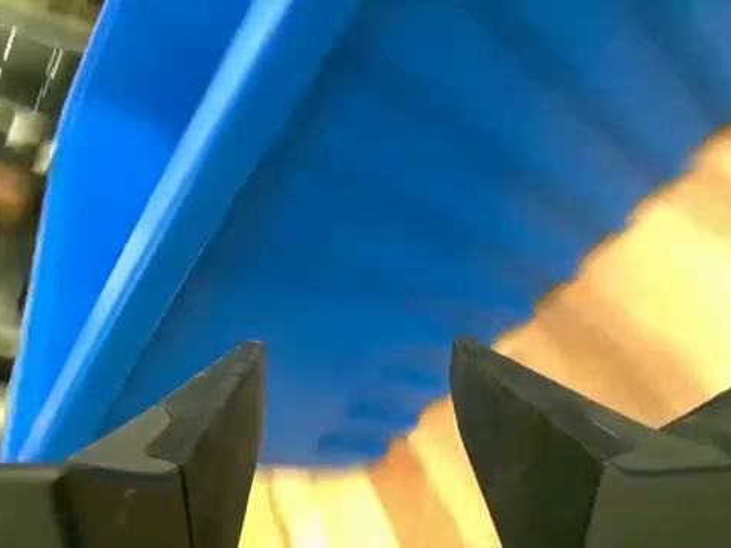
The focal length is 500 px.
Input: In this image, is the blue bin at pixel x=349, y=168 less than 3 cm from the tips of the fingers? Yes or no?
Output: no
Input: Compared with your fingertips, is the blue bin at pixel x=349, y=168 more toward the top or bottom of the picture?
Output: top
